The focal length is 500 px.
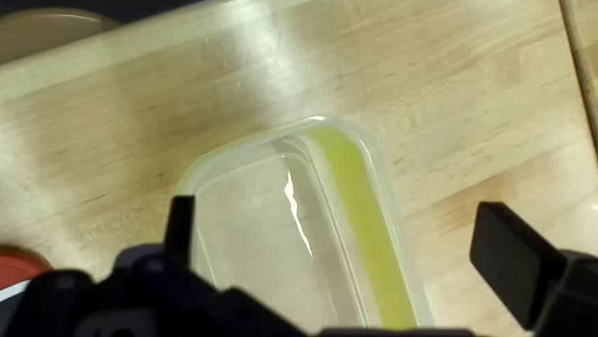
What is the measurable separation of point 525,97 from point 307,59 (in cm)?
17.2

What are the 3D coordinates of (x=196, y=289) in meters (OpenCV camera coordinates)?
(-0.021, 0.025, 0.102)

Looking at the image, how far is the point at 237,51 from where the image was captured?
1.012ft

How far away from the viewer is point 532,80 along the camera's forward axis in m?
0.390

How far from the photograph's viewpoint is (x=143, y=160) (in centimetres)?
29.0

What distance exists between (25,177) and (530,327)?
24.8 cm

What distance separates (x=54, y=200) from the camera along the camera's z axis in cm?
27.1

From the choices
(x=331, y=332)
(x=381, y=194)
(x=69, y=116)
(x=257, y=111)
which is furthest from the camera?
(x=381, y=194)

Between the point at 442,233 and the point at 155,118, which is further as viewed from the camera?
the point at 442,233

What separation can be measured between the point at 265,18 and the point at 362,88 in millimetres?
80

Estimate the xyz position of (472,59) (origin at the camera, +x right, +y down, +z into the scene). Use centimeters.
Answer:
(12.1, -7.7, 37.0)

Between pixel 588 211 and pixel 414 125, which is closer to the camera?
pixel 414 125

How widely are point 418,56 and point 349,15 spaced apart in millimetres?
57

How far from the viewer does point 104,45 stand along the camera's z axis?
278mm

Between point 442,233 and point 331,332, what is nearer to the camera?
point 331,332

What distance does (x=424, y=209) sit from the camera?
14.35 inches

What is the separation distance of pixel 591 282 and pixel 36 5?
1.254 m

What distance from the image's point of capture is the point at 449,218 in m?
0.373

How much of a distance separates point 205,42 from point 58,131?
0.328ft

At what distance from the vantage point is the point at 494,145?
0.382 metres

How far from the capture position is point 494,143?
15.05 inches

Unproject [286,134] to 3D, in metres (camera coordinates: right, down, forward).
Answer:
(-0.008, -0.022, 0.322)

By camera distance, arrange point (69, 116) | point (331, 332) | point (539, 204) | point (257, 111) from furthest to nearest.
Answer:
point (539, 204) > point (257, 111) > point (69, 116) > point (331, 332)
